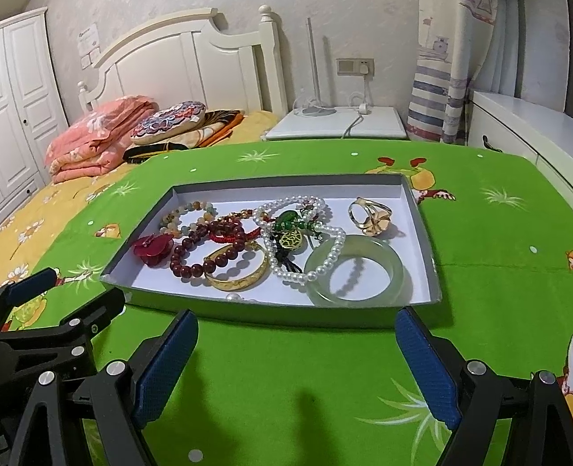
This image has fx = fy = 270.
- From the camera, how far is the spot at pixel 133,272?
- About 26.1 centimeters.
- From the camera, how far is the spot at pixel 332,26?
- About 99.3 centimeters.
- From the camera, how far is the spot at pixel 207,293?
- About 23.0 centimeters.
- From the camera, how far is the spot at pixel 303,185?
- About 31.1 centimeters.
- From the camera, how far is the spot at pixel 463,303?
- About 18.0 centimeters.
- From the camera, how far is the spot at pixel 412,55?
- About 97.5 centimeters.
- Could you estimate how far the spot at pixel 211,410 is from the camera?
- About 15.1 centimeters.
